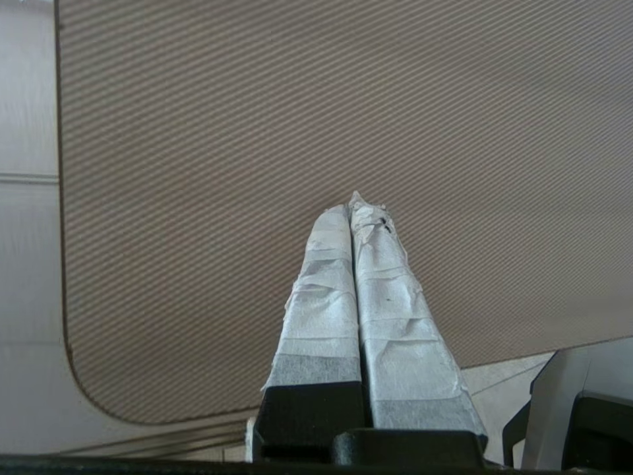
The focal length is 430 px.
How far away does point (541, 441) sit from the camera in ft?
2.208

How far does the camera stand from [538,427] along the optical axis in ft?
2.253

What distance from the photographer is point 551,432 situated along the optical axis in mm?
656

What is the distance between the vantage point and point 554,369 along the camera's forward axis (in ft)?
2.129

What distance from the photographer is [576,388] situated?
0.621 metres

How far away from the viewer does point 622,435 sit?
56.7cm

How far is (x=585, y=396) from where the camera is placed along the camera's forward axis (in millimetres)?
611
